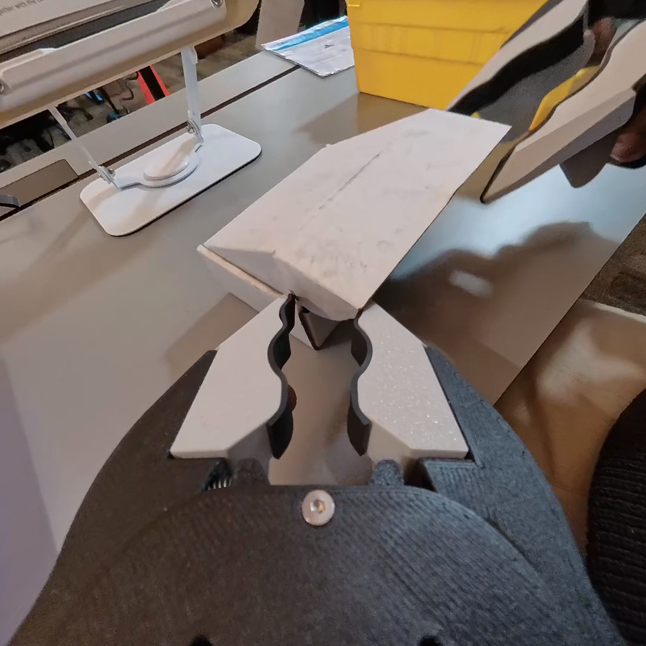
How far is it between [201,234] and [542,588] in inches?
13.19

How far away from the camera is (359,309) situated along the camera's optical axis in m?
0.11

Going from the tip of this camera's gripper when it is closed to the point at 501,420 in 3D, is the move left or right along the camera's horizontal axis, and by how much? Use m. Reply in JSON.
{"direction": "right", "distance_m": 0.047}

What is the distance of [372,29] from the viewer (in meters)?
0.34

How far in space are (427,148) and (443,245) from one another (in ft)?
0.34

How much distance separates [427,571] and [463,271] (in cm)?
21.8

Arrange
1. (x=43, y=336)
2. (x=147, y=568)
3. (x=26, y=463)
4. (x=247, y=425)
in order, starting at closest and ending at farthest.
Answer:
(x=147, y=568) < (x=247, y=425) < (x=26, y=463) < (x=43, y=336)

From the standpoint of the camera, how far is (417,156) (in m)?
0.15

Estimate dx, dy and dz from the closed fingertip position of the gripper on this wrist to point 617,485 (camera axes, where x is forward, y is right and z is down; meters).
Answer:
(0.012, 0.179, 0.113)

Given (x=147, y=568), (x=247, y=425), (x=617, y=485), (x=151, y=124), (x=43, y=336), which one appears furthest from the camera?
(x=151, y=124)

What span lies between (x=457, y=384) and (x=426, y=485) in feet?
0.11

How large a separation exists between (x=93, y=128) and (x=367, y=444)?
3767 millimetres

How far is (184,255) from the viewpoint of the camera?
28.1cm

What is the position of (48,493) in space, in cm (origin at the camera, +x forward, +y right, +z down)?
(17.6, -17.8, 11.1)

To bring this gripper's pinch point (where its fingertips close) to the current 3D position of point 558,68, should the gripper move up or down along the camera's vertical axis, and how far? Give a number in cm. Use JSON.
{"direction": "up", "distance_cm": 14.8}

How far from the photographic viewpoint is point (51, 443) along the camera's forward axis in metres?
0.19

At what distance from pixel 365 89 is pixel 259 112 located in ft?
0.56

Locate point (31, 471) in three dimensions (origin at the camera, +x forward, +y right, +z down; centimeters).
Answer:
(18.5, -19.9, 10.1)

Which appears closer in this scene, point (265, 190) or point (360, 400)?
point (360, 400)

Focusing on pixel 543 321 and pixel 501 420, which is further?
pixel 543 321

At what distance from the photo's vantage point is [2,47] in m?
0.19

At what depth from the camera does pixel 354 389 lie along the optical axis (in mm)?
80

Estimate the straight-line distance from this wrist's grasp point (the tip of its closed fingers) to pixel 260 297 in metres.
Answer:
0.05

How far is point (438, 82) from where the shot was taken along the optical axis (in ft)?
1.10

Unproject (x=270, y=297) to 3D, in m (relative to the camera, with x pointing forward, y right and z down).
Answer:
(0.165, -0.032, -0.015)

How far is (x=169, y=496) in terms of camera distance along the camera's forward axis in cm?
5.5

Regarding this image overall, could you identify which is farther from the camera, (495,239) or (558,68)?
(495,239)
